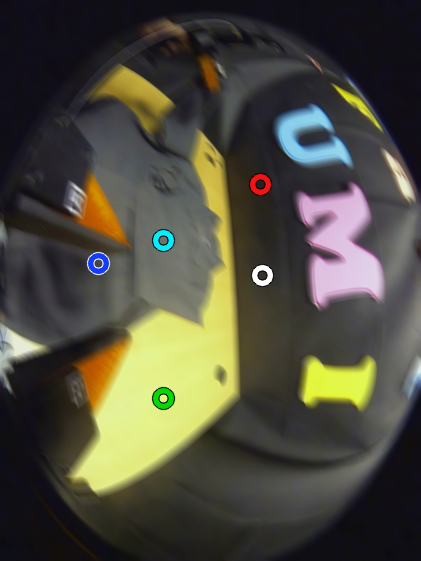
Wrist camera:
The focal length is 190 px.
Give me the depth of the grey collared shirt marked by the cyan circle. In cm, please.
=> 40.0
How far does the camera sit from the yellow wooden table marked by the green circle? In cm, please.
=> 32.9
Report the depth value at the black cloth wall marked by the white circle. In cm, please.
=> 61.3
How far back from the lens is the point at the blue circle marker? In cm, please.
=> 25.2
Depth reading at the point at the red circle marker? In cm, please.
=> 62.5
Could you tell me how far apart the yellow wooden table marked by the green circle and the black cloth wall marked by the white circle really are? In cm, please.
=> 49.9
